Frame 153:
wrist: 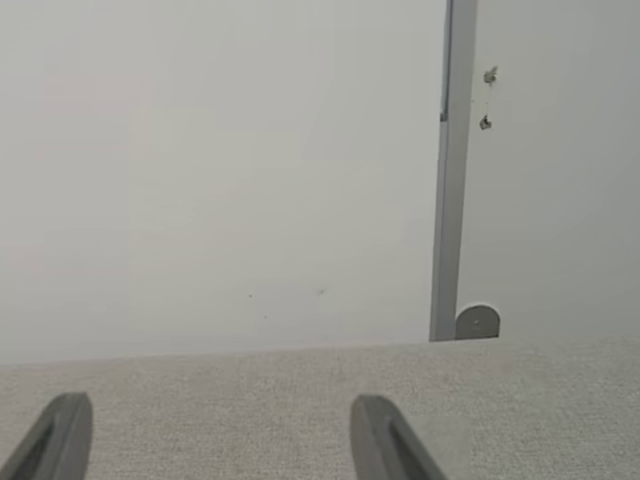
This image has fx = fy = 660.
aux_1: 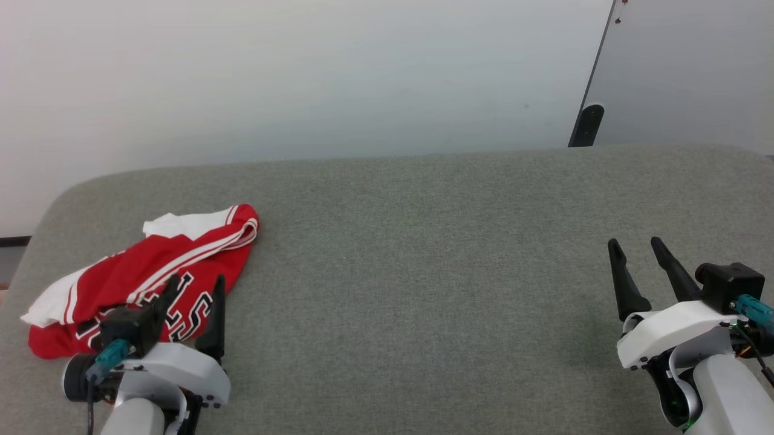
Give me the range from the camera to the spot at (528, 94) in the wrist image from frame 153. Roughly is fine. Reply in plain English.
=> It's about 61 cm away.
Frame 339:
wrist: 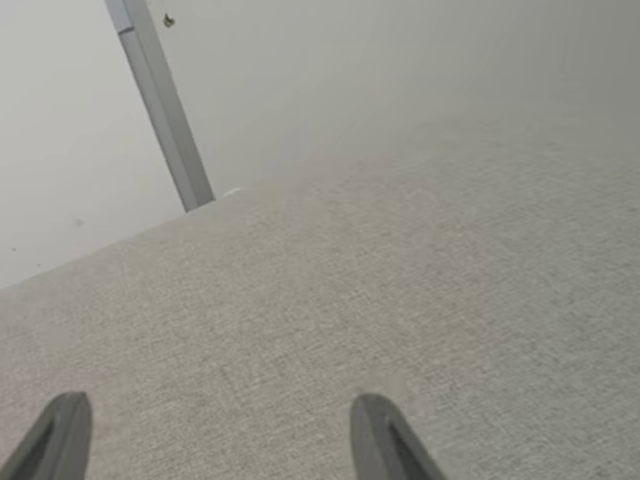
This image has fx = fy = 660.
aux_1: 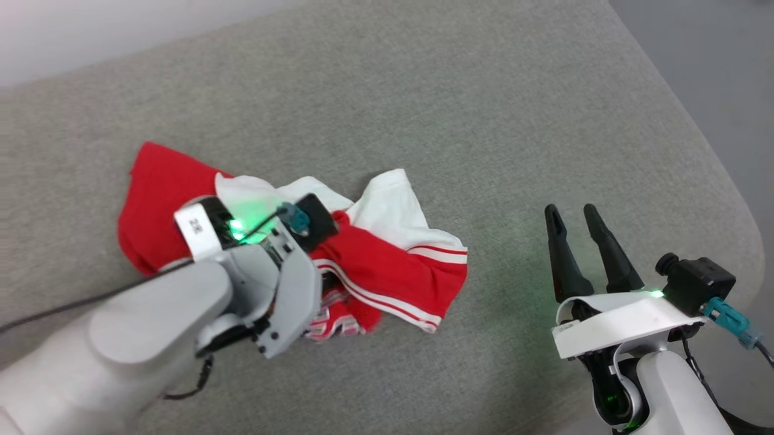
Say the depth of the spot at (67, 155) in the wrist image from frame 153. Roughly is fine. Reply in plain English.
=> Around 54 cm.
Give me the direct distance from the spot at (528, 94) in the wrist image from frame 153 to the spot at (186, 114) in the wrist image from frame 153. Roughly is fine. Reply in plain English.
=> Looks like 29 cm.
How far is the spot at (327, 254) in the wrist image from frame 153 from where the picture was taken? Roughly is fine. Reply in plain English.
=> Somewhere near 59 cm.
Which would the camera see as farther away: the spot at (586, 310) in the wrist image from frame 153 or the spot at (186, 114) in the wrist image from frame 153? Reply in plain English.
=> I think the spot at (586, 310) in the wrist image from frame 153.
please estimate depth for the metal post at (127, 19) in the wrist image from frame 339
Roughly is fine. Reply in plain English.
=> Close to 57 cm.
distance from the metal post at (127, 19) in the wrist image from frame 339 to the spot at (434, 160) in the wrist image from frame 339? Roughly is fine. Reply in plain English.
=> About 32 cm, straight-line.
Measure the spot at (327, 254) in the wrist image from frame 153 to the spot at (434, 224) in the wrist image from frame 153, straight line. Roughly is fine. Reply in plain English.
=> Just about 9 cm.
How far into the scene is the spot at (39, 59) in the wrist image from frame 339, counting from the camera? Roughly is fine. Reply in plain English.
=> Estimated at 53 cm.
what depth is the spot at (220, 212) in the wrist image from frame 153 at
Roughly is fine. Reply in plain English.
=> I'd say 57 cm.
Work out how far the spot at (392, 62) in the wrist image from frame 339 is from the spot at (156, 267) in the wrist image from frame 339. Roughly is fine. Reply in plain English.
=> I'd say 44 cm.
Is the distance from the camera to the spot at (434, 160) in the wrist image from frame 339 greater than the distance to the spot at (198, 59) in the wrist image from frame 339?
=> no
